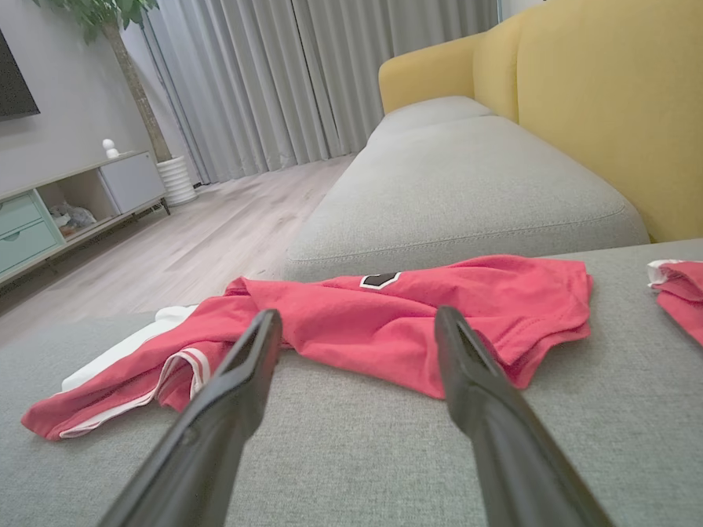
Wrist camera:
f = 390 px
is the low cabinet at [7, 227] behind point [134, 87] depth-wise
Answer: nope
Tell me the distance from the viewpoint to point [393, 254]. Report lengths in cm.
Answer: around 58.0 centimetres
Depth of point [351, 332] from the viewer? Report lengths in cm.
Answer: around 27.4 centimetres
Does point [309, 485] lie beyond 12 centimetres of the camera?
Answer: yep
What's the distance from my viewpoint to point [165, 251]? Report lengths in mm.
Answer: around 2087 millimetres
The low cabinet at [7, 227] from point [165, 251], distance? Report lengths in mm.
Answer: around 715 millimetres
